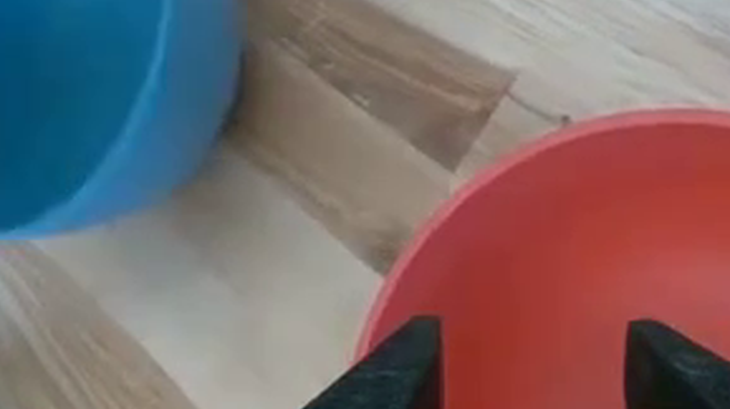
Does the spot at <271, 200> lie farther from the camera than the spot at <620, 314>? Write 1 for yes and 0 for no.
1
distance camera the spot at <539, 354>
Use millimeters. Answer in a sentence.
That's 224 millimetres.
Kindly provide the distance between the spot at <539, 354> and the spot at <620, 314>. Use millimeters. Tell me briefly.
25 millimetres
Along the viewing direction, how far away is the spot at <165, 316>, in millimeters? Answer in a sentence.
The spot at <165, 316> sits about 343 millimetres away.
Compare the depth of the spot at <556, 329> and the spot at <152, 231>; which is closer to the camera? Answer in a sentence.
The spot at <556, 329> is closer to the camera.
